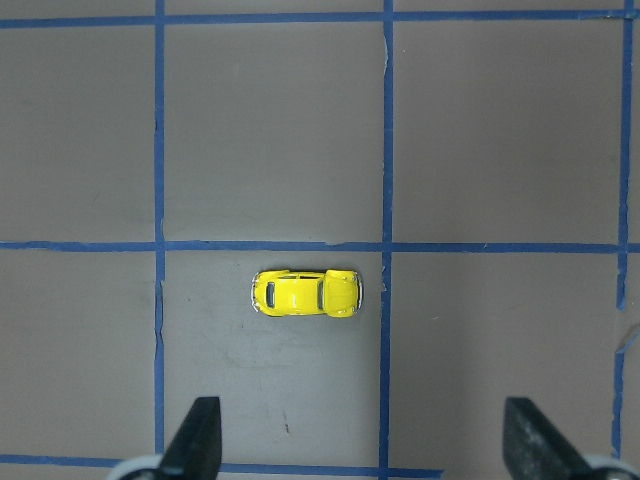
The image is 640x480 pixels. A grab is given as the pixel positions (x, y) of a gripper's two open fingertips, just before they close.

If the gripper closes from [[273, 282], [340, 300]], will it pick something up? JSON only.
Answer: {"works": false, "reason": "too_narrow"}

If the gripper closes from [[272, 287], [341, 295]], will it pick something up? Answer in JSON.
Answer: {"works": false, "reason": "too_narrow"}

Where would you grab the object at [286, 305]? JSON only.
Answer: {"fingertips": [[307, 262], [307, 319]]}

